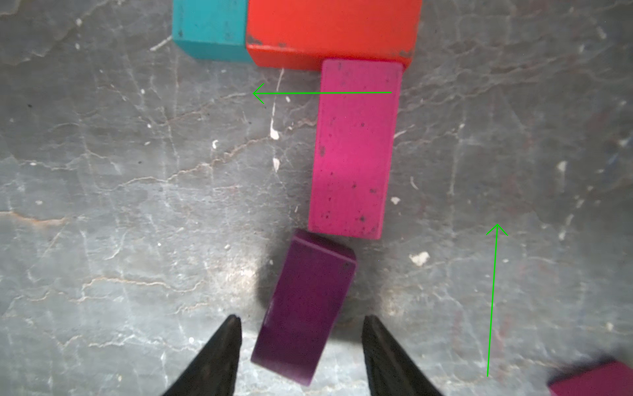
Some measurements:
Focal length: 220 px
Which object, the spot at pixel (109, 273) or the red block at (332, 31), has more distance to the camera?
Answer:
The spot at pixel (109, 273).
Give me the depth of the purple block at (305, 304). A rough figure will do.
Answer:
Approximately 0.09 meters.
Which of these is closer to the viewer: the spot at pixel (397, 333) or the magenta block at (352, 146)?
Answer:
The magenta block at (352, 146).
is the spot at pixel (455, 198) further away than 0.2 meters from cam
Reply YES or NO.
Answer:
NO.
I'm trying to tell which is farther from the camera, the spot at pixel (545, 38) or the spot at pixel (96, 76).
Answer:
The spot at pixel (96, 76).
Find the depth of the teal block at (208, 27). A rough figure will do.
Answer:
Approximately 0.08 meters.
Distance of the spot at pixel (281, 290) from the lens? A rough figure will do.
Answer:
Approximately 0.09 meters.
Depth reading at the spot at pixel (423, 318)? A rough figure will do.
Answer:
Approximately 0.10 meters.
